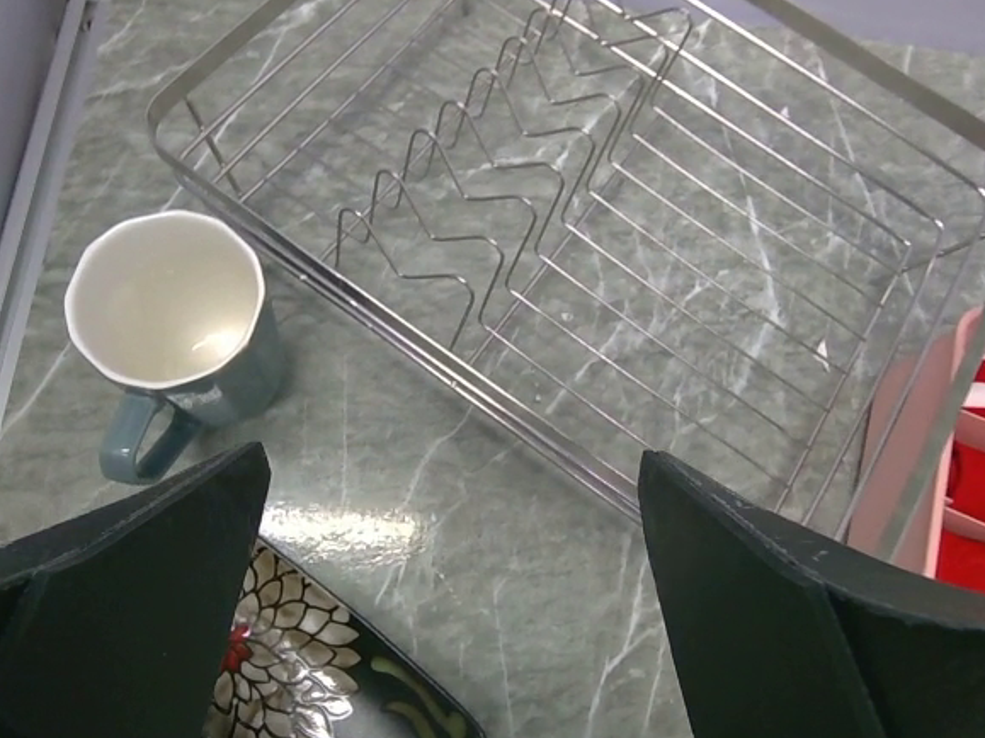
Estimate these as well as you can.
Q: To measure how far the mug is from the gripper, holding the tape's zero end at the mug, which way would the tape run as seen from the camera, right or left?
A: right
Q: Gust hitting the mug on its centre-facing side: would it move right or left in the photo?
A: left
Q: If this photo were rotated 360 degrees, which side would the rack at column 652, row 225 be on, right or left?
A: right
